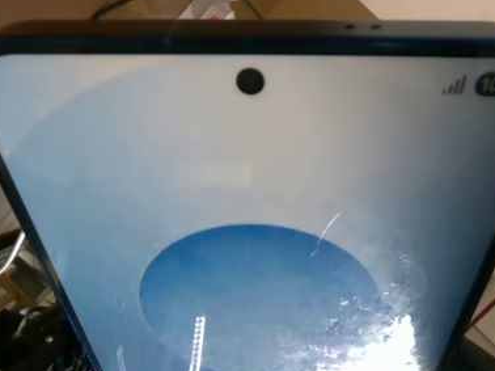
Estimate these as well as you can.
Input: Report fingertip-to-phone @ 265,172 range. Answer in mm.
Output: approx 53 mm
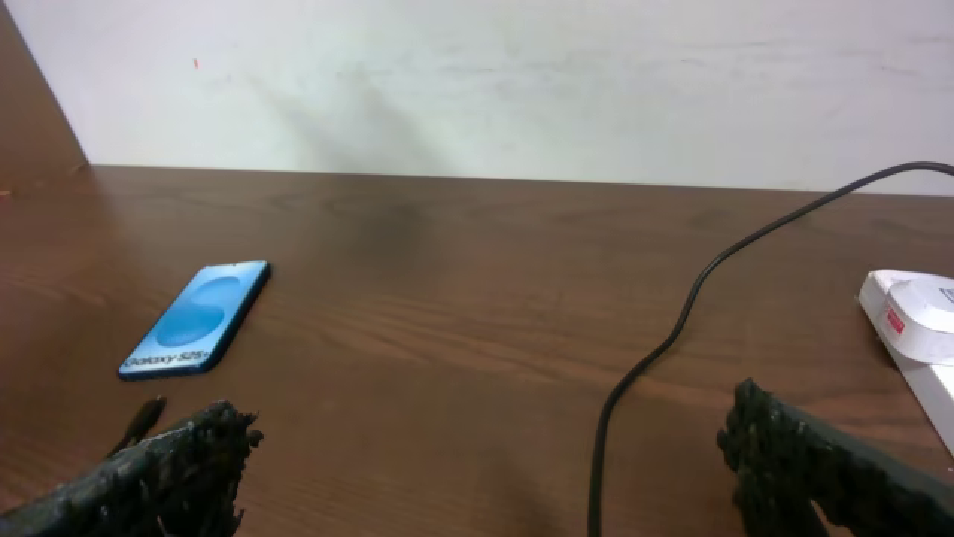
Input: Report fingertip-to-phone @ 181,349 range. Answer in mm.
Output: approx 369 mm
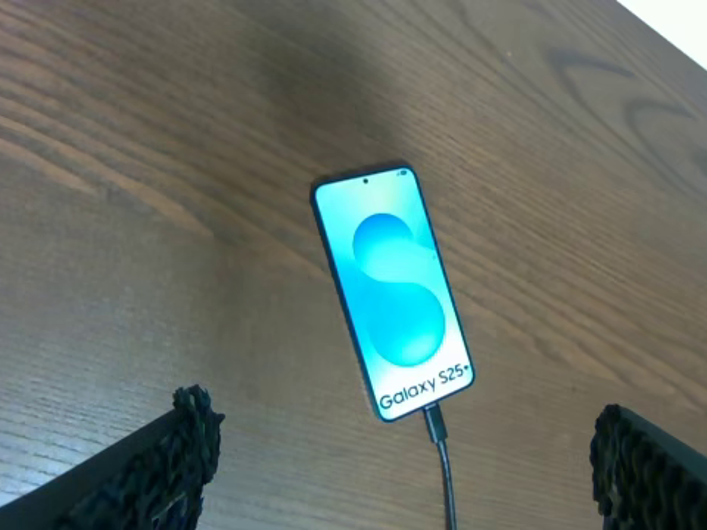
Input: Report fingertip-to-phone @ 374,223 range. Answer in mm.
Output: approx 224 mm
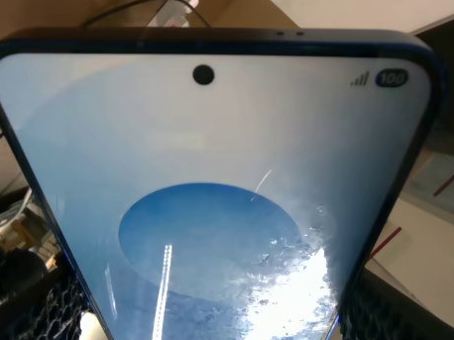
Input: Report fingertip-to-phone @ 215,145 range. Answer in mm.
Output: approx 51 mm
